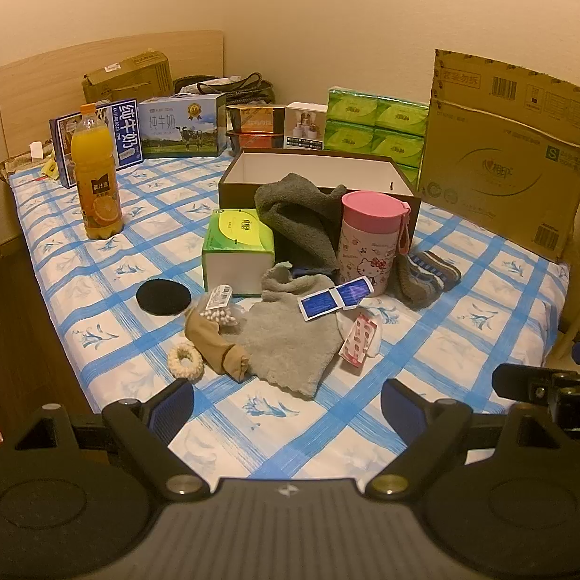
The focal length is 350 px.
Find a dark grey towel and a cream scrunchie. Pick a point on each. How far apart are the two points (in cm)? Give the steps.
Dark grey towel: at (303, 217), depth: about 51.3 cm
Cream scrunchie: at (183, 349), depth: about 40.4 cm
Difference across the image: about 23.3 cm
Depth difference = 51.3 - 40.4 = 10.9 cm
Straight-line distance = sqrt(difference across the image^2 + depth difference^2) = sqrt(23.3^2 + 10.9^2) = 25.7 cm
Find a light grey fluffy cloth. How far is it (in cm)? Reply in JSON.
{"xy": [290, 351], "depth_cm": 40.9}
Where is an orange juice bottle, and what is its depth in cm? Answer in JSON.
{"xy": [91, 141], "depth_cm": 53.5}
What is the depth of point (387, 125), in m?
0.78
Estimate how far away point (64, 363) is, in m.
1.03
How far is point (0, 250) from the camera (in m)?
1.42
